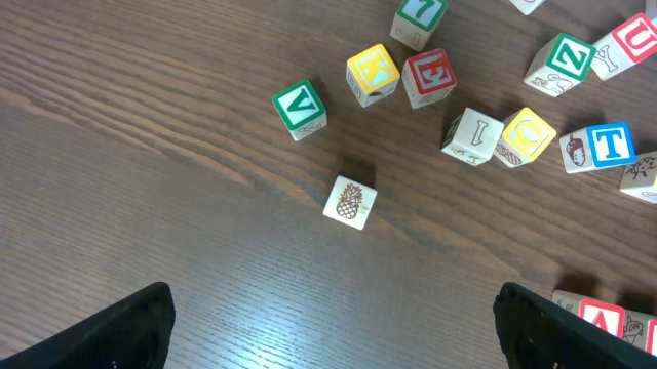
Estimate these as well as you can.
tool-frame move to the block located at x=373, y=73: right by 0.03 m / up by 0.04 m / forward by 0.18 m
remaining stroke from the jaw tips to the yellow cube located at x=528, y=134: 0.16 m
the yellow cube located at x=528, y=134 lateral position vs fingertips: right by 0.14 m
